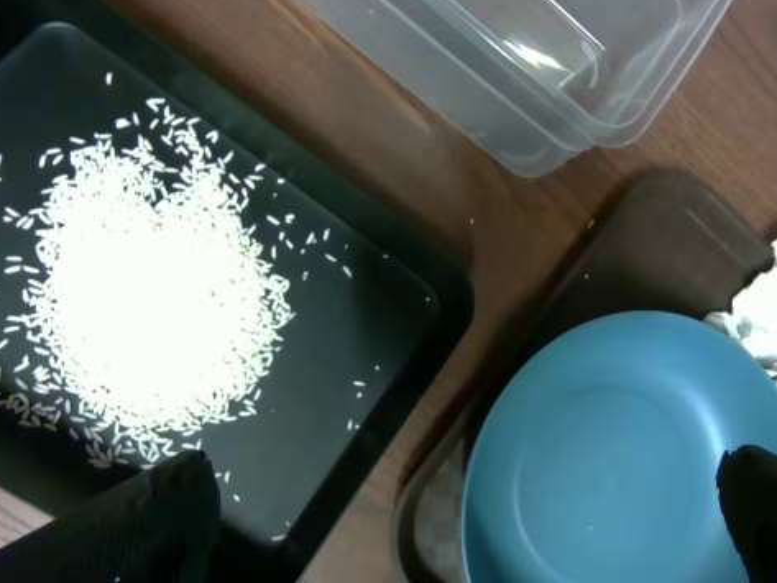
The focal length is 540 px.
Which direction must the wide blue bowl at (643, 394) be moved, horizontally, to be centred in the photograph? -> Left
If the wide blue bowl at (643, 394) were picked up and set down at the black tray at (383, 319), which way would it have moved across the image: left or right? -> Left
If the gripper were moved 89 mm forward, would its fingertips pass beyond the black tray at (383, 319)? True or false? -> False
